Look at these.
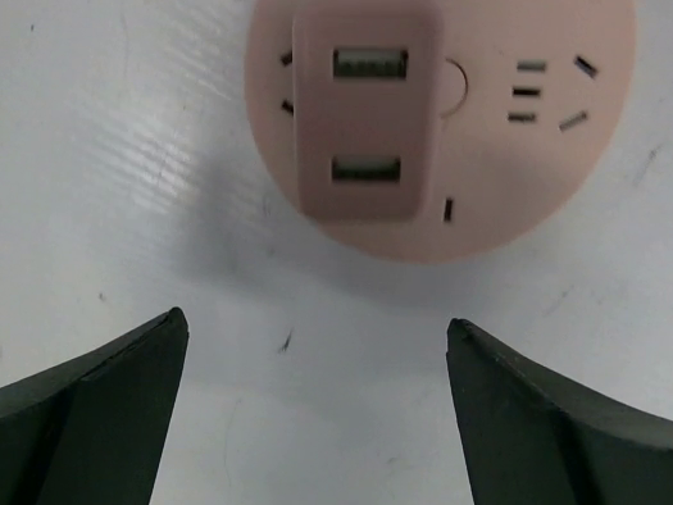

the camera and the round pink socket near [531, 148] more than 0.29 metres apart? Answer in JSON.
{"result": false}

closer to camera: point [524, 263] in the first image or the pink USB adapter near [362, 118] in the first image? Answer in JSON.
{"result": "pink USB adapter near [362, 118] in the first image"}

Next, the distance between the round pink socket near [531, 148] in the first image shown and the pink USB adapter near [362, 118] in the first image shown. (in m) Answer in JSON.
{"result_m": 0.068}

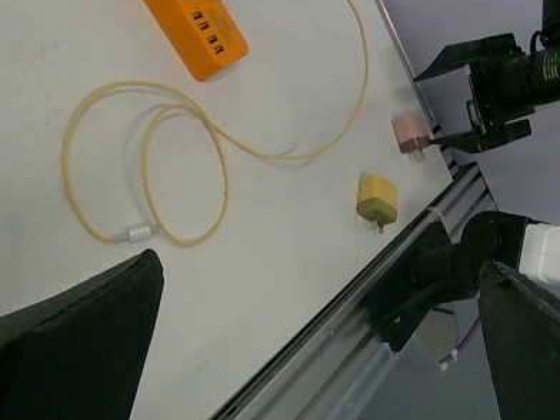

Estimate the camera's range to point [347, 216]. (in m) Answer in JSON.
{"result_m": 0.590}

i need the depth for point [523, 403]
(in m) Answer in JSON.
{"result_m": 0.108}

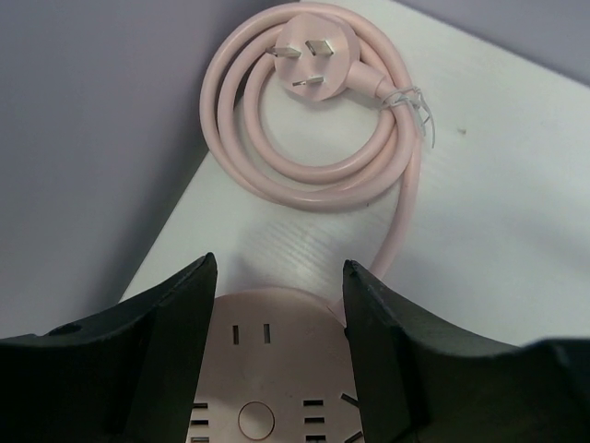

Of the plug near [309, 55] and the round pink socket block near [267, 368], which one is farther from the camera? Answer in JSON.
{"result": "plug"}

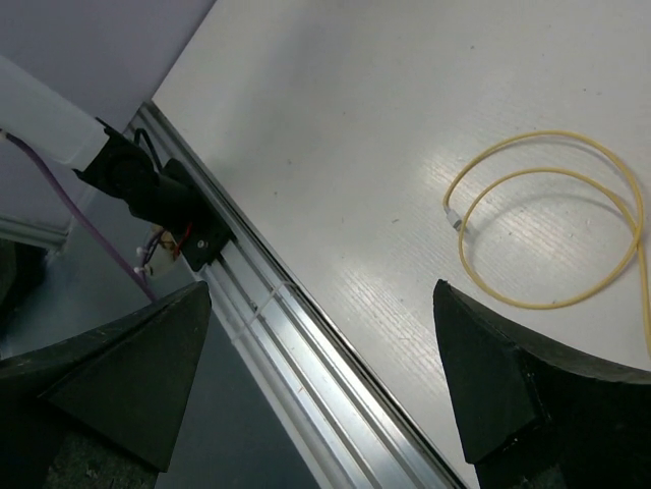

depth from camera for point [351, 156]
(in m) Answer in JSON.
{"result_m": 0.418}

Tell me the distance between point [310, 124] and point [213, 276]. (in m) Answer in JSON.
{"result_m": 0.214}

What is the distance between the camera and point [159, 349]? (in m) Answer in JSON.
{"result_m": 0.108}

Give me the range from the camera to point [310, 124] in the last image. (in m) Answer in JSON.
{"result_m": 0.465}

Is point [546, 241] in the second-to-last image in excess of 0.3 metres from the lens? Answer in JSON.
{"result": false}

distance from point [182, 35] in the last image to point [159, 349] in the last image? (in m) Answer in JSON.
{"result_m": 0.732}

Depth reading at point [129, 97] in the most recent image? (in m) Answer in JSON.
{"result_m": 0.699}

